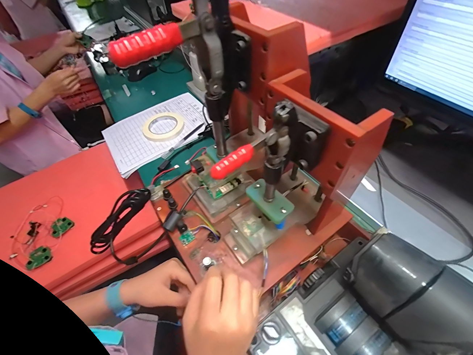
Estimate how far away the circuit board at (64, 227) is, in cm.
62.0
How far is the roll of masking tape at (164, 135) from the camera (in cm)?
62.1
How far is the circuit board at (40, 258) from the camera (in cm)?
56.7
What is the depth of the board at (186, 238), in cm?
33.9
